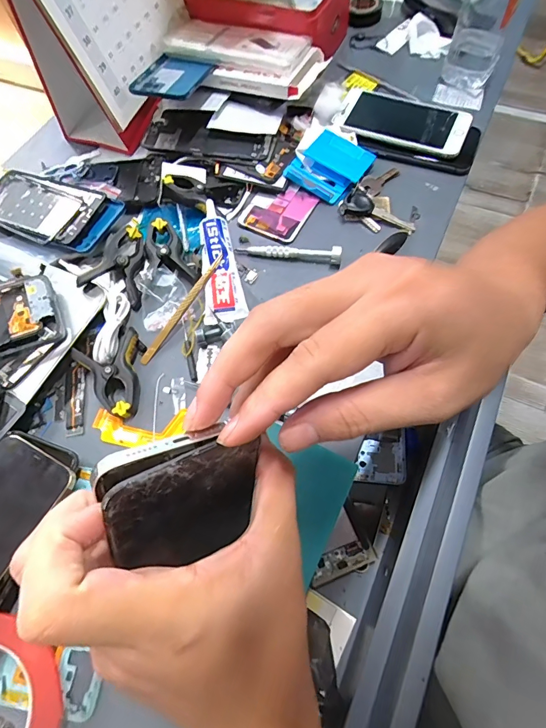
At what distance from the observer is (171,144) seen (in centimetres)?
48.8

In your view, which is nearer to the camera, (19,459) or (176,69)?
(19,459)

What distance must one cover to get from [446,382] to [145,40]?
0.56m

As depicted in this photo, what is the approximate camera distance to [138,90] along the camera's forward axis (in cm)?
45.1

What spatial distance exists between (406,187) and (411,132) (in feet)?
0.71

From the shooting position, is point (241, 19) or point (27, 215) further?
point (241, 19)

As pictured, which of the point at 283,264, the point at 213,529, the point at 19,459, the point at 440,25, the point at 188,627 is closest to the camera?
the point at 188,627

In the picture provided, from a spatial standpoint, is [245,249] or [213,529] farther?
[245,249]

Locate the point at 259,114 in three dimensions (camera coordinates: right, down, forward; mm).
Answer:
(-17, -308, 485)

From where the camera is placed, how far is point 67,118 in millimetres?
491

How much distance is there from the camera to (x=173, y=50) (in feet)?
1.59

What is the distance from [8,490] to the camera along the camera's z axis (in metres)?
0.30

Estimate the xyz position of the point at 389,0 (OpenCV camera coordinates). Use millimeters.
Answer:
(185, -579, 623)

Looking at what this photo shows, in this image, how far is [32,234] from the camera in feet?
1.37

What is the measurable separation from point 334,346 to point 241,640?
0.13 metres

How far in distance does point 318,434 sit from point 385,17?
2.417 feet

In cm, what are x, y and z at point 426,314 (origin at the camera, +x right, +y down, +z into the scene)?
(6.0, -1.9, 15.3)

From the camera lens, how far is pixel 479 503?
35.3cm

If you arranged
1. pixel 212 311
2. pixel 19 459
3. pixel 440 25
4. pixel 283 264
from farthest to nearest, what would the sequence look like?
1. pixel 440 25
2. pixel 283 264
3. pixel 212 311
4. pixel 19 459

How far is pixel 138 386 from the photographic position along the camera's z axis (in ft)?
1.18

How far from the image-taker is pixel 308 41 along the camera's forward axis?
48.4cm

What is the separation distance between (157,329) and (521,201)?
4.700 feet

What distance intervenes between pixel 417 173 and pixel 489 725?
1.621 ft
